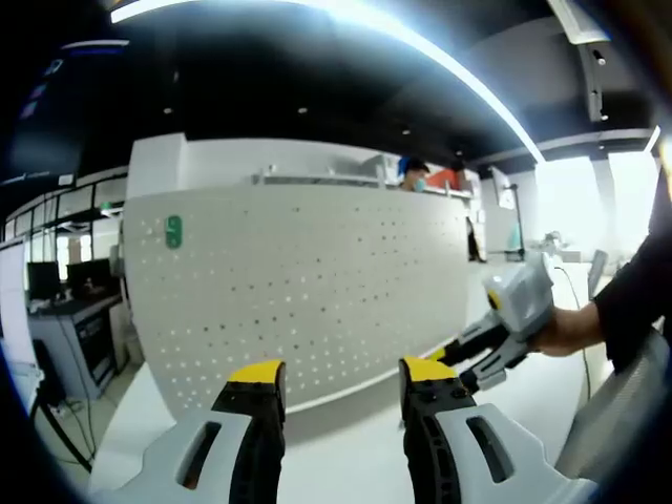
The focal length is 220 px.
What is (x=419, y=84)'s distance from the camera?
1.948 m

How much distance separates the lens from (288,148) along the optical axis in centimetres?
262.2

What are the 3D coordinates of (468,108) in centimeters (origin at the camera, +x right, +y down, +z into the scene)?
(188.8, -215.7, 231.7)

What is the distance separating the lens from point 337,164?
2.897 m

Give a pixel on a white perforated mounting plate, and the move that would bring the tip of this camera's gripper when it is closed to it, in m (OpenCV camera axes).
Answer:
(305, 284), offset (-0.048, -0.010, 0.201)

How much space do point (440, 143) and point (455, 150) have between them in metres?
0.498

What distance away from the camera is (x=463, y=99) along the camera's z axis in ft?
7.017

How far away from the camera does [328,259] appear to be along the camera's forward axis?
1.122 ft

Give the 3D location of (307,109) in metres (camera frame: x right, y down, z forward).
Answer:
(-0.380, -1.725, 2.200)

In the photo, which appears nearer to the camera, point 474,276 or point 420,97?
point 474,276

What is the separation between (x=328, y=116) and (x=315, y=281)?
270.2cm

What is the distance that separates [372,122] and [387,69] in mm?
893

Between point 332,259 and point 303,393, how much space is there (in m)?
0.231

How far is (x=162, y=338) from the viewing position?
224 mm

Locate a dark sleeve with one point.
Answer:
(641, 294)

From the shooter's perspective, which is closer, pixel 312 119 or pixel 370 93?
pixel 370 93

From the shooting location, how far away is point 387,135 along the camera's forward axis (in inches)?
115.45

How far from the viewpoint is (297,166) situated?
2675 mm

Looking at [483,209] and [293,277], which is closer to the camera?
[293,277]
